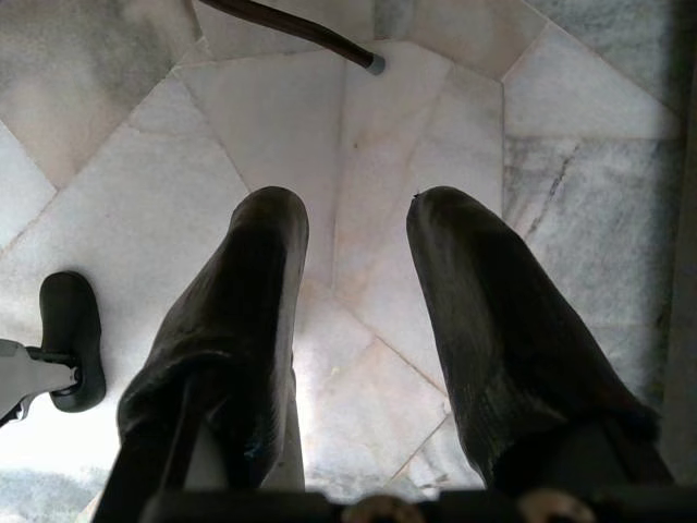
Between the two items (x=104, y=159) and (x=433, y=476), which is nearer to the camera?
(x=104, y=159)

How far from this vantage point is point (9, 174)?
621 millimetres

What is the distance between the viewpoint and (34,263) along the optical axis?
624 mm

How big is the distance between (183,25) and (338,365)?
545mm

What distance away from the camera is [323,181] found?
65.1cm

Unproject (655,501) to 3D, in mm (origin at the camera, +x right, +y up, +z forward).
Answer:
(44, -36, 63)

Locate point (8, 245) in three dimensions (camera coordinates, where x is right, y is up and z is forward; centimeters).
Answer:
(-48.3, 1.2, 62.1)

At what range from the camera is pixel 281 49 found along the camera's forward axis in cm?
64.0

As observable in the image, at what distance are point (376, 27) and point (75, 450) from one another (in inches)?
29.96

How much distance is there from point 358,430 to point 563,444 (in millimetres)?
637

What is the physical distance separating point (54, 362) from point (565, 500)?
65.7 cm

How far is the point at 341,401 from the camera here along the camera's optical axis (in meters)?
0.666

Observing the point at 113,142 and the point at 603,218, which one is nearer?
the point at 113,142

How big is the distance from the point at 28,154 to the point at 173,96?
0.722ft

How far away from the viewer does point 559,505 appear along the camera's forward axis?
0.062 meters

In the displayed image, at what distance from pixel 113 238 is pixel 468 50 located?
0.592 meters

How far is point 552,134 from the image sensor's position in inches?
26.64

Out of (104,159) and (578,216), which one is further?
(578,216)

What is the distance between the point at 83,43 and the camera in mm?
626

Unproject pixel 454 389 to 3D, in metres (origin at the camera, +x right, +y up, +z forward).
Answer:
(0.023, -0.029, 0.095)

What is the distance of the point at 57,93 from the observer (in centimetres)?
62.4
